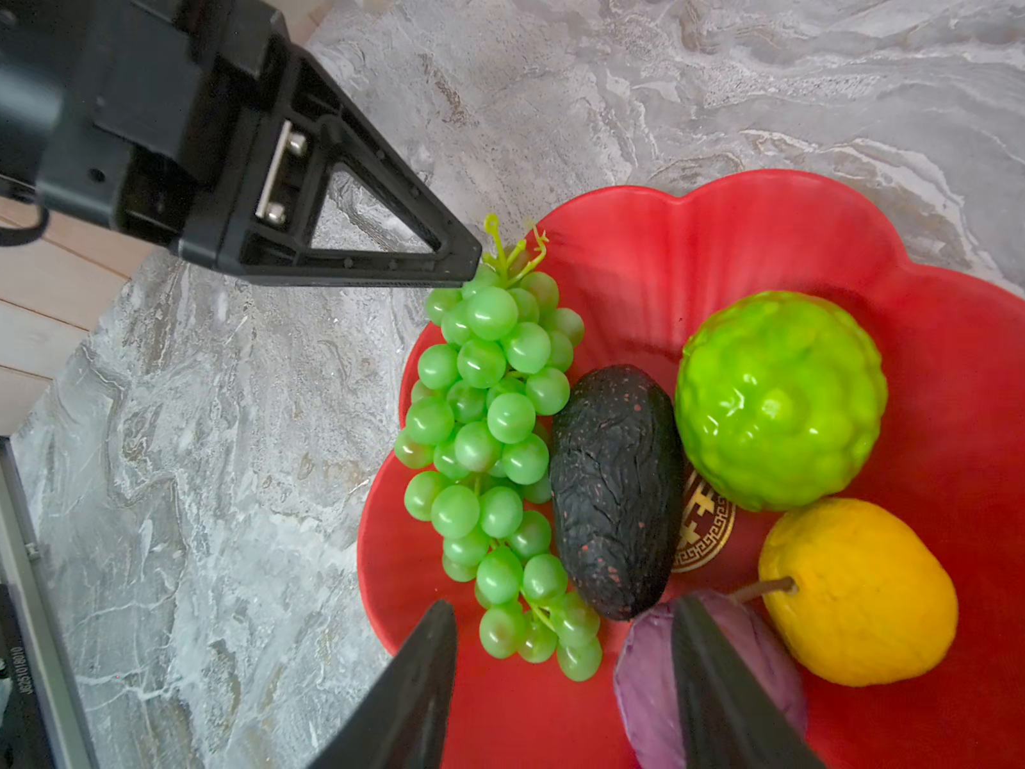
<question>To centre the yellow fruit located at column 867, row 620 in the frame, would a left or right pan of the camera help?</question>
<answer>right</answer>
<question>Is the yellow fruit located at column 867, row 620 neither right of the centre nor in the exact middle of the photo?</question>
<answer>no</answer>
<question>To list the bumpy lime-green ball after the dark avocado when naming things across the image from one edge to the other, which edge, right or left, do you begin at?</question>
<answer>left</answer>
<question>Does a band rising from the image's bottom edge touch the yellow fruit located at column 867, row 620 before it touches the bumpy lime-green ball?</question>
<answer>yes</answer>
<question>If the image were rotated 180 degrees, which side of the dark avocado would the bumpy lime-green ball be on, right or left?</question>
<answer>left</answer>
